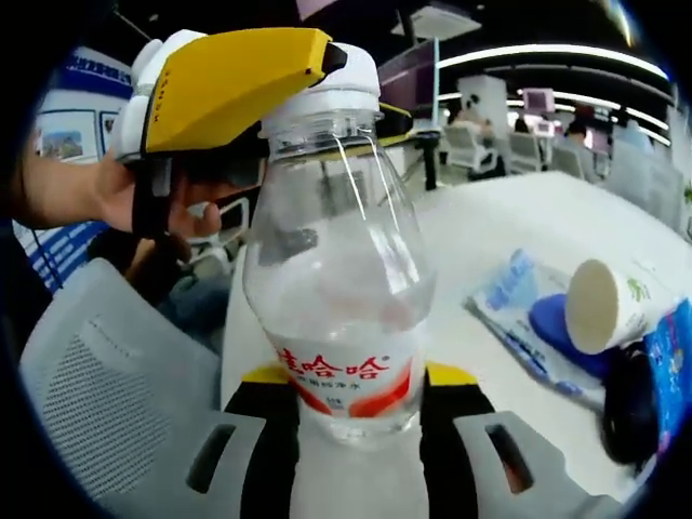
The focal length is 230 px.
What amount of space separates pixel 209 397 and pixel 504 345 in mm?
253

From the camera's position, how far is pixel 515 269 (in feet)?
0.639

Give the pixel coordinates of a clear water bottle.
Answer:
(341, 270)

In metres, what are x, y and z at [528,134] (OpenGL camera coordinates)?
(1.866, 1.409, -1.676)

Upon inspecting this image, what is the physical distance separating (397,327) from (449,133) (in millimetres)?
2948

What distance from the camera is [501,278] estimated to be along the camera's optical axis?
0.194 m

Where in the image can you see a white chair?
(97, 368)

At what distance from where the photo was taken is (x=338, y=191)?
5.8cm

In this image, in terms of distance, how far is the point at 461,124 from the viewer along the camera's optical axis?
6.706ft

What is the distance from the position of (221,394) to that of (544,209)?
59.1cm

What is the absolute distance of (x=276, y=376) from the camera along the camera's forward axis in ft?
0.282

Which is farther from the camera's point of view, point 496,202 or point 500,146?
point 500,146

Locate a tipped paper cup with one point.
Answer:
(606,308)

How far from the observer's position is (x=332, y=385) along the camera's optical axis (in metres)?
0.066

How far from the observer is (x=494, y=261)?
0.804 ft

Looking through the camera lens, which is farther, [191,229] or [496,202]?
[496,202]

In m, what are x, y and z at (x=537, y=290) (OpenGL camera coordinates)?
(0.181, -0.026, -0.176)

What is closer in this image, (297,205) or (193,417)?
(297,205)

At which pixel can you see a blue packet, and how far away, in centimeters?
[520, 314], 16.3 centimeters

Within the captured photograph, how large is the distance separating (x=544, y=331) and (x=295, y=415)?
18.9 centimetres

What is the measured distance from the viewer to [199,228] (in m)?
0.122
